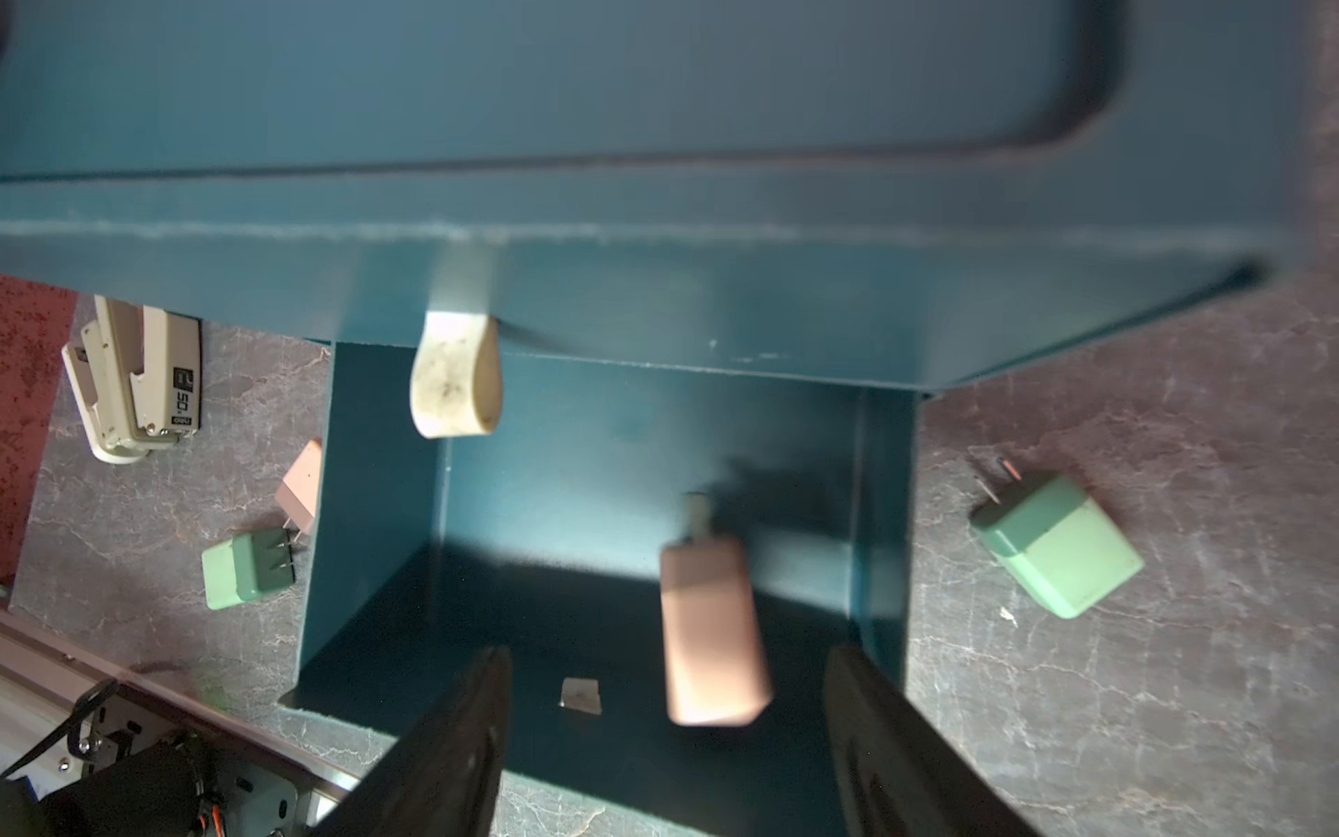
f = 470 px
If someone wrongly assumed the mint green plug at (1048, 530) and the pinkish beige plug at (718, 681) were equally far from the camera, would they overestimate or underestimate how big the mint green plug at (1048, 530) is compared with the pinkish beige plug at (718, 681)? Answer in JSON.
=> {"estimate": "underestimate"}
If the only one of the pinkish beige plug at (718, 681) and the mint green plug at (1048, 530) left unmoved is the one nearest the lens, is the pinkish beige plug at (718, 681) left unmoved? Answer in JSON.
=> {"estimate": "yes"}
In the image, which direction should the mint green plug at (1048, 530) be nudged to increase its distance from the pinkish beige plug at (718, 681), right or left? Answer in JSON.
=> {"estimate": "right"}
